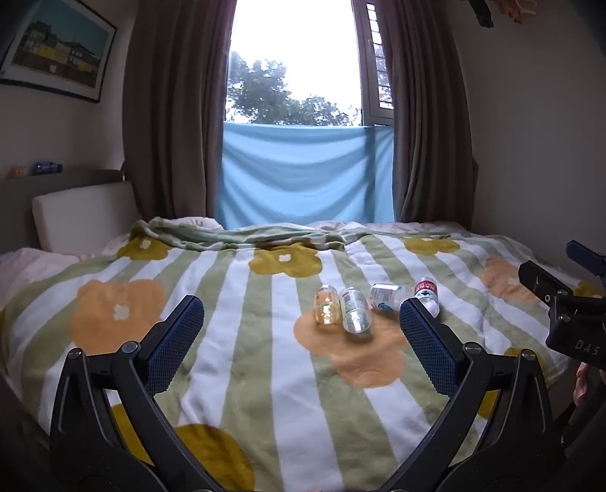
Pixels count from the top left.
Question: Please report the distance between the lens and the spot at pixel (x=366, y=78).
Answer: 1241 mm

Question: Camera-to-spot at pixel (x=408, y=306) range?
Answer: 101 mm

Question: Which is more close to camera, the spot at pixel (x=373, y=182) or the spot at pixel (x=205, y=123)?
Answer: the spot at pixel (x=205, y=123)

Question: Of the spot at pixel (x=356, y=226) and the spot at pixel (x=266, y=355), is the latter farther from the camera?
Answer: no

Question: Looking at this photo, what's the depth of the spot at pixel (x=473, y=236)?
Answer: 939 mm

